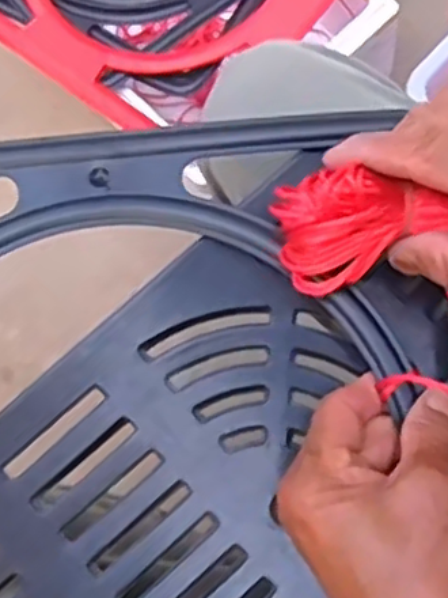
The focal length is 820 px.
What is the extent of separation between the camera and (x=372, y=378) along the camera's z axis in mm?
350

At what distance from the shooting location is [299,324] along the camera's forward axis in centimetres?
37.7

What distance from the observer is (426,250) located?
1.068 feet

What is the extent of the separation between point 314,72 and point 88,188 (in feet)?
0.449

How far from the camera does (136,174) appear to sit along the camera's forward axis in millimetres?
373

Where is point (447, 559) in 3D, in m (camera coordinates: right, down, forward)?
(0.078, 0.090, 0.280)

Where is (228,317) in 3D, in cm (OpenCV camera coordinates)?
(0.3, 0.8, 38.2)

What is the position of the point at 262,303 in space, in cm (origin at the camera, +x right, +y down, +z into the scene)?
(1.9, 0.2, 37.7)

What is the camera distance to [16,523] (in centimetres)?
37.3

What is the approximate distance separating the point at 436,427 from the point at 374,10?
0.549 metres

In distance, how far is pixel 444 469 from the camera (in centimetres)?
30.1

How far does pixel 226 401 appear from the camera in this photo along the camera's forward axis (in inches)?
15.05

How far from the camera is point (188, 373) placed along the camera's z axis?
1.246 feet

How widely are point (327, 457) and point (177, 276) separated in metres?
0.115

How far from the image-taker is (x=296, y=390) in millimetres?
376

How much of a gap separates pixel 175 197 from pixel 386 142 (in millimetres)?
102
